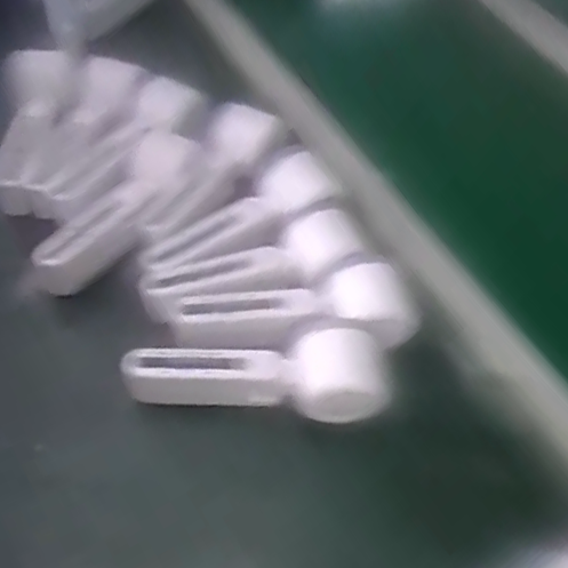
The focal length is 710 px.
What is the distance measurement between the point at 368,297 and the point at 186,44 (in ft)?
1.470

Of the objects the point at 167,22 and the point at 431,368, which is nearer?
the point at 431,368

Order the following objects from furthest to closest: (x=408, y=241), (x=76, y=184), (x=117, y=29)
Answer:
1. (x=117, y=29)
2. (x=408, y=241)
3. (x=76, y=184)

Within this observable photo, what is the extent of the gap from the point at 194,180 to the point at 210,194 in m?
0.019

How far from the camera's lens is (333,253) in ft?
1.713

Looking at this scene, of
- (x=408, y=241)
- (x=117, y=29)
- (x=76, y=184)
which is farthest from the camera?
(x=117, y=29)

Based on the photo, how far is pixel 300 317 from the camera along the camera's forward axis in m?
0.493

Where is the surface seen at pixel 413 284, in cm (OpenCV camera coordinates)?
(9.3, 0.0, 51.3)

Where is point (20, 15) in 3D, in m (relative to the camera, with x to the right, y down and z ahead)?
(-0.234, -0.238, 0.631)

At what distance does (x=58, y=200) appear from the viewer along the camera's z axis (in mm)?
529

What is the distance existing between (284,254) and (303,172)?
2.56 inches

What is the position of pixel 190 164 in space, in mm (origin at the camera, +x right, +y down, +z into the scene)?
(-72, -92, 544)

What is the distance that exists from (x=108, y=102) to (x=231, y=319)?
8.44 inches

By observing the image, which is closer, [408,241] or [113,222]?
[113,222]

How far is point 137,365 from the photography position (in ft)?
1.498

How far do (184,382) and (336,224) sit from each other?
0.535ft

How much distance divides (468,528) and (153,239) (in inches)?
14.93

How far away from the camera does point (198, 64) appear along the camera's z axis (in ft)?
2.793

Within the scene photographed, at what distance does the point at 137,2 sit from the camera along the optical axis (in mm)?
691

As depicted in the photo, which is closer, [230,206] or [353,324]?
[353,324]

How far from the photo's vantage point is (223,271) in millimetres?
508

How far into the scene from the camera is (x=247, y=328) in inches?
19.22

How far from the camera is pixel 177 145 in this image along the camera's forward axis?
1.810ft
